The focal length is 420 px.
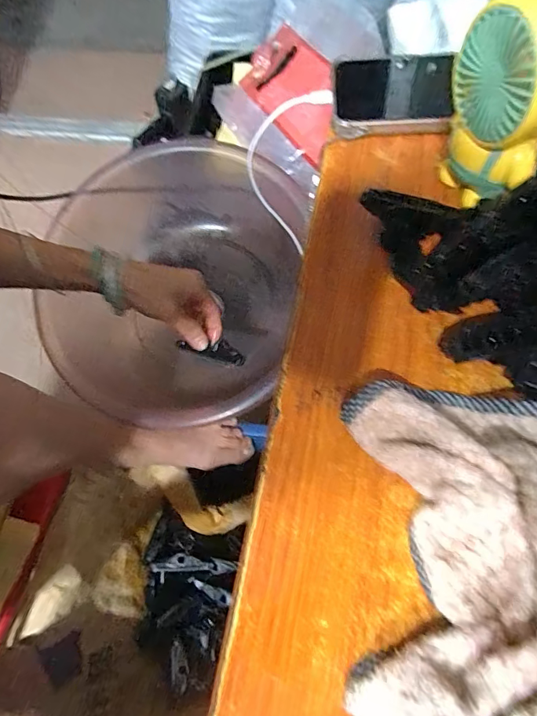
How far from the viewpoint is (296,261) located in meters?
0.622

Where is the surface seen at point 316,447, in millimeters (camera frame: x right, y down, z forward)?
(26, 49, 219)

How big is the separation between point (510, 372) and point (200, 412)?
1.102ft

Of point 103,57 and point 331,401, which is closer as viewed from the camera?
point 331,401

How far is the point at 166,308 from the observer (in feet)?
1.342

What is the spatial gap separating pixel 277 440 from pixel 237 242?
0.476m

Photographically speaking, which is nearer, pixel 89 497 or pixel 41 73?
pixel 89 497

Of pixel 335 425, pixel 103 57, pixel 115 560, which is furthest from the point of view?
pixel 103 57

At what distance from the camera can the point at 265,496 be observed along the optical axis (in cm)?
20.9

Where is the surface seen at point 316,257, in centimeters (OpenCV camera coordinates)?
(3.2, -6.4, 28.0)

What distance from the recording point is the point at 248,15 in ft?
3.304

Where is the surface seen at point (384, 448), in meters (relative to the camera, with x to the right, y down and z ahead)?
(0.058, 0.046, 0.202)

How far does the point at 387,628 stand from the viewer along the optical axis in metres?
0.178

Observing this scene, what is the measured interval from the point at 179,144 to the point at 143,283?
262 millimetres

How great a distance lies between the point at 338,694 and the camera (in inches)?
6.58

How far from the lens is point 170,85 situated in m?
0.995

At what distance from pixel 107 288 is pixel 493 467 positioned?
0.344m

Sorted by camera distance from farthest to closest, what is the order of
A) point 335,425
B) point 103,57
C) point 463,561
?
point 103,57, point 335,425, point 463,561

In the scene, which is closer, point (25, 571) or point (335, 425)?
point (335, 425)

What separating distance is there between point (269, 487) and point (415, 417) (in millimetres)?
81

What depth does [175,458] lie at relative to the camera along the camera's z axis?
492 mm

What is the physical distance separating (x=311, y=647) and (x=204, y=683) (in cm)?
45.6

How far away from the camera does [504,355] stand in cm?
23.2
